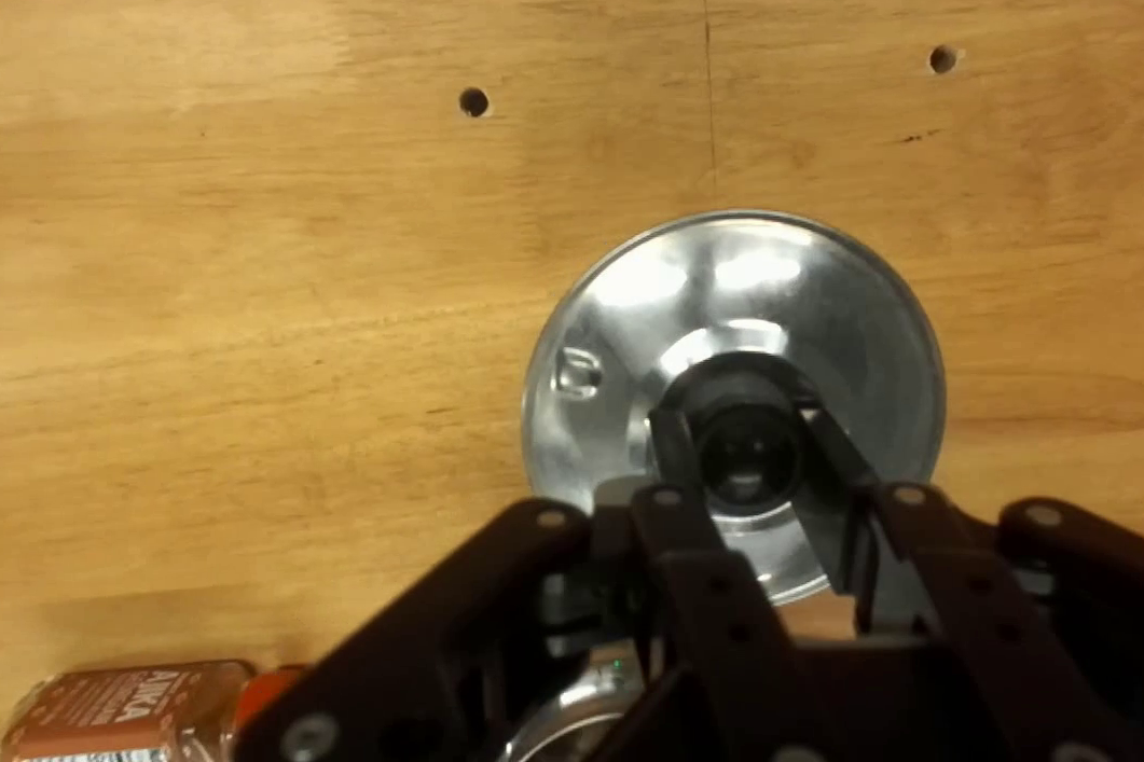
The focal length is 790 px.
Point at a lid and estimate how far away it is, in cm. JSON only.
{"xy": [739, 280], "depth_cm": 16.6}
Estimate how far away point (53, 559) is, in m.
0.31
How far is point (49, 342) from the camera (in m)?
0.28
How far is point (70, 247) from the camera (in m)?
0.28
